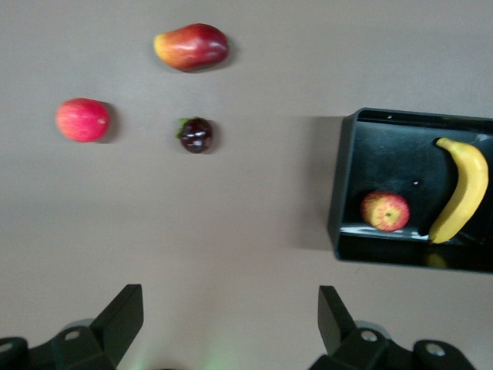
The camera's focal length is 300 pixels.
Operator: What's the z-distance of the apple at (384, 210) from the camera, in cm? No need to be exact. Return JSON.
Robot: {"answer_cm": 49}
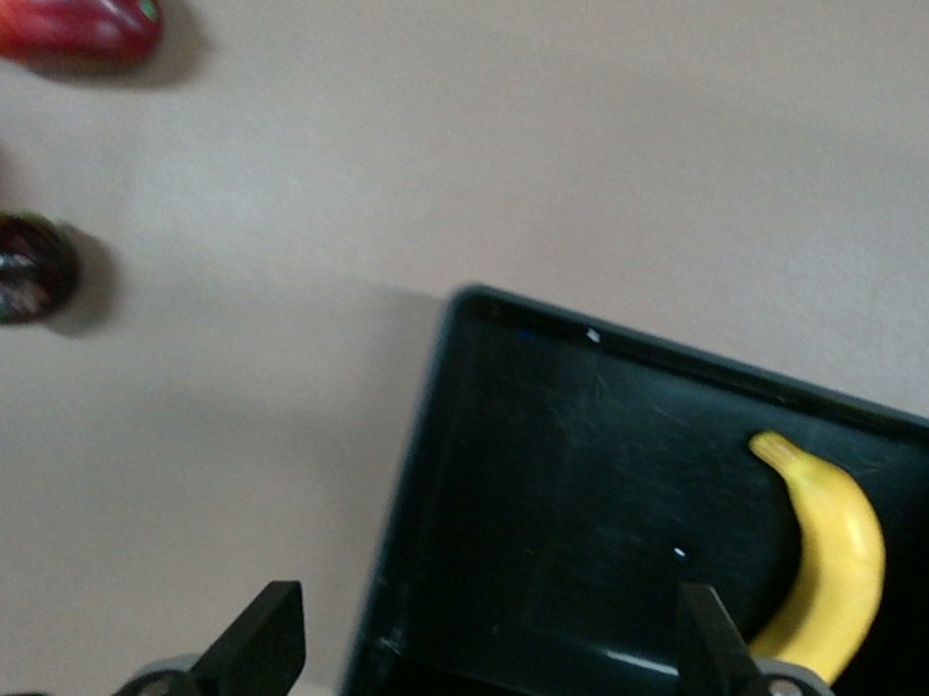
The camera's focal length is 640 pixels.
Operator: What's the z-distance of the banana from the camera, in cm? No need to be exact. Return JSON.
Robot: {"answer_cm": 34}
